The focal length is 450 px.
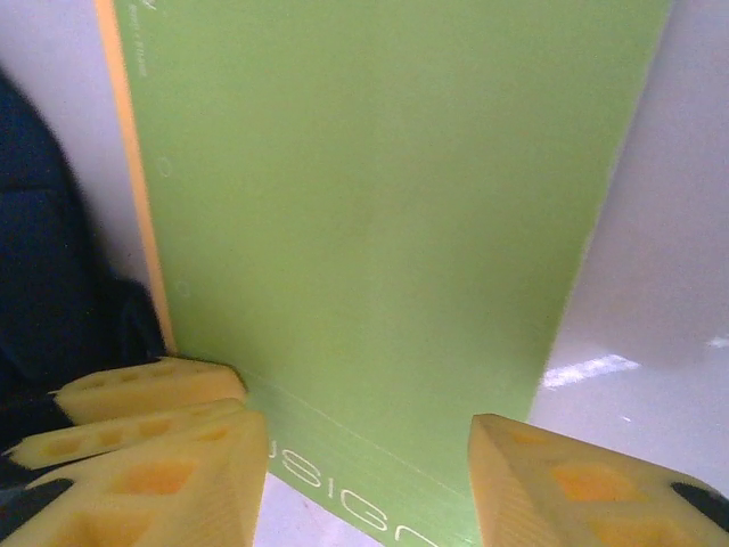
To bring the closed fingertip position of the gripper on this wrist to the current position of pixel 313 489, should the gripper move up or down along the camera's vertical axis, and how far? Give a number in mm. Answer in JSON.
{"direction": "down", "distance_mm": 57}

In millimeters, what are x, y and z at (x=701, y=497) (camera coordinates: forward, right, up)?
(61, 47, -31)

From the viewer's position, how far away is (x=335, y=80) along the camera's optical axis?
10.5cm

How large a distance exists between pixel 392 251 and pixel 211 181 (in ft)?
0.215

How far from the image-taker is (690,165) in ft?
0.260

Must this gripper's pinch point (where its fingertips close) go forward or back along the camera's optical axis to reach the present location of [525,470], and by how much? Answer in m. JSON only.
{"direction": "back", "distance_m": 0.026}

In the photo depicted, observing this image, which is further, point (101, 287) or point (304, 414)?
point (101, 287)

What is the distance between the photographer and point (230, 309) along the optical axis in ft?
0.538

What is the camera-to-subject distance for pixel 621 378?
102mm

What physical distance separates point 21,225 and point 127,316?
0.053 meters

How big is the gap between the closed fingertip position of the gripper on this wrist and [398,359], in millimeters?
39

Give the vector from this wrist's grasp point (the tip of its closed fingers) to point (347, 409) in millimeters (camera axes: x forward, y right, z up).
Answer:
(59, -6, -13)

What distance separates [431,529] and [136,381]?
4.67 inches

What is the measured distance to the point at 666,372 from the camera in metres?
0.096

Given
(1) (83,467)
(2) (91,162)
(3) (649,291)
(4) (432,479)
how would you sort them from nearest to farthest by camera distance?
1. (1) (83,467)
2. (3) (649,291)
3. (4) (432,479)
4. (2) (91,162)

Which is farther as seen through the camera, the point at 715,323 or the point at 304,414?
the point at 304,414

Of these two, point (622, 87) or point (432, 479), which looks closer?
point (622, 87)

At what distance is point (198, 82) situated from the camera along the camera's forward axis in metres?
0.128

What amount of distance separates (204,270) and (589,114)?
0.431 feet

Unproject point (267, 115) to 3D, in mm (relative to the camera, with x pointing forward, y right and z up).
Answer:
(120, -26, 42)

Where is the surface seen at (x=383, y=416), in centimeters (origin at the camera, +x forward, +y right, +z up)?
(14.5, 0.7, -4.6)

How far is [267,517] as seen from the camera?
0.748 feet

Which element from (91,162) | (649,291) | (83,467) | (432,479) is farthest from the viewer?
(91,162)

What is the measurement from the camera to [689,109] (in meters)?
0.076

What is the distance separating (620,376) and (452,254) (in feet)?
0.155

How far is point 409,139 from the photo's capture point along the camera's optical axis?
102 millimetres
